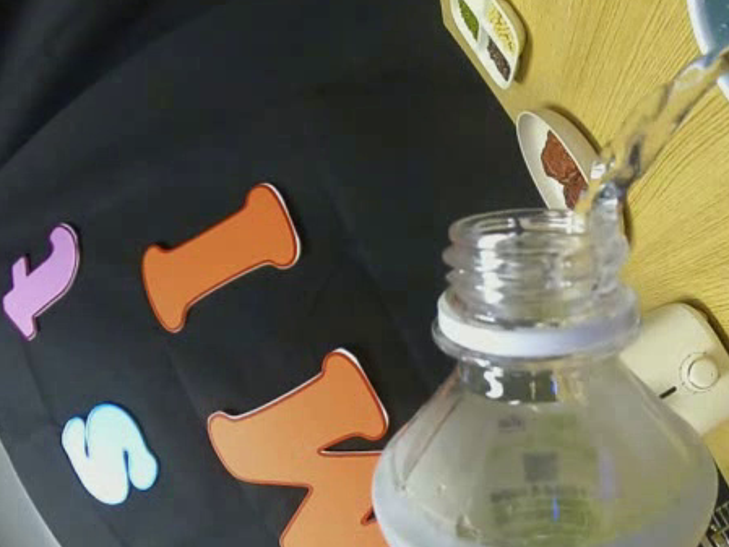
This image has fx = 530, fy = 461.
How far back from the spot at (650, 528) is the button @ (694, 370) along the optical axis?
approximately 27.7 cm

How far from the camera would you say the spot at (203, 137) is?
approximately 91.6 cm

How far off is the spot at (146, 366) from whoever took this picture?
approximately 87.9 cm

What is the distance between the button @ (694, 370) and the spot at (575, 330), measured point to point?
approximately 35.4 cm

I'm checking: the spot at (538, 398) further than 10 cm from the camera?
no

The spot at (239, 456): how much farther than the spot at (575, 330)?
approximately 72.3 cm

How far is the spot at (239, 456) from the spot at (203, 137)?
approximately 61.7 cm

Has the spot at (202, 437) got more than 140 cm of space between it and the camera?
no

